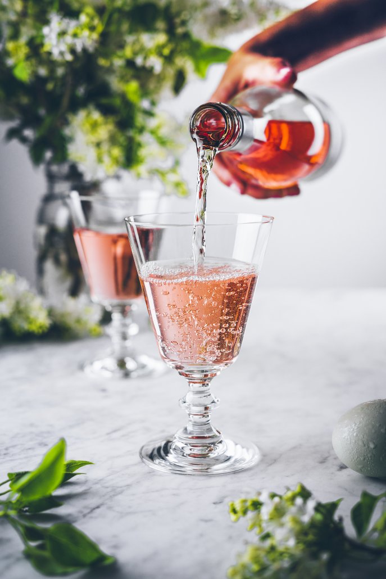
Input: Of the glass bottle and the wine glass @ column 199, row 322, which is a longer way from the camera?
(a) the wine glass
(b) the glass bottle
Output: (b) the glass bottle
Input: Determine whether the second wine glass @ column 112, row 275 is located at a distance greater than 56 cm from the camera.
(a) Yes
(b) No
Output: (a) Yes
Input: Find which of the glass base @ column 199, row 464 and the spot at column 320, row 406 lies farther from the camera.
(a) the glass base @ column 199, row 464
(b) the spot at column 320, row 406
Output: (b) the spot at column 320, row 406
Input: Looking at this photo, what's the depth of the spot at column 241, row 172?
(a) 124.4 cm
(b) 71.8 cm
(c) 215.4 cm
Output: (b) 71.8 cm
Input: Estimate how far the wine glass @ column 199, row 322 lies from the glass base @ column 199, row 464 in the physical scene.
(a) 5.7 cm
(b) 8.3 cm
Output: (b) 8.3 cm
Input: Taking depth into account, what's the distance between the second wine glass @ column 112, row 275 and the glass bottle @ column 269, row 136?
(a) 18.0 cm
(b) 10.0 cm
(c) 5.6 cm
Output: (a) 18.0 cm
